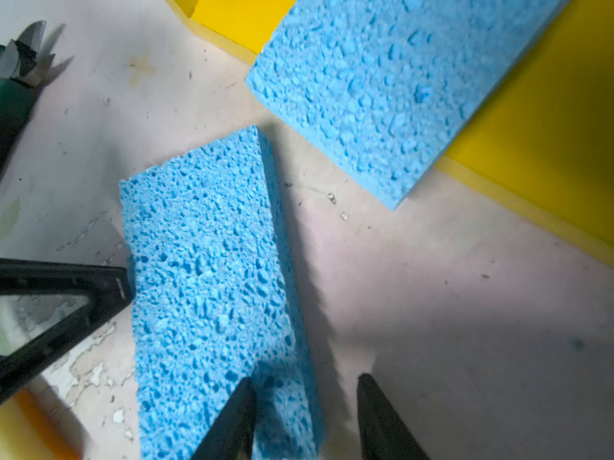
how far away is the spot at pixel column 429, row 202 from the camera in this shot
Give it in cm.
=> Approximately 10.1 cm.
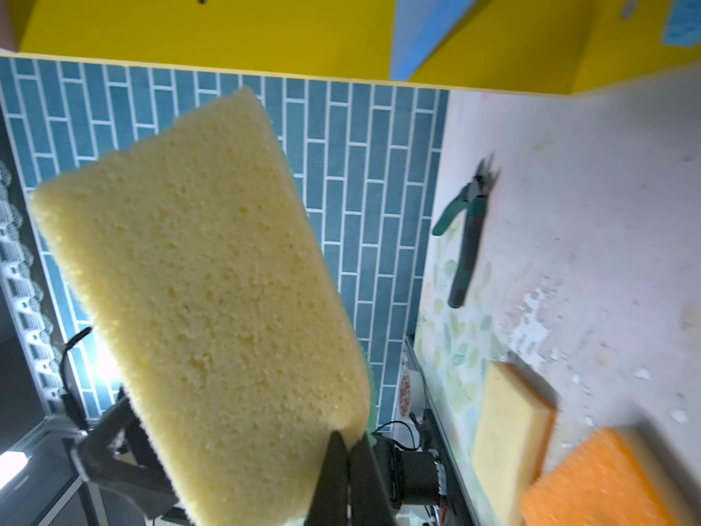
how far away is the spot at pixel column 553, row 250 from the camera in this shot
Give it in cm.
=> Approximately 24.3 cm.
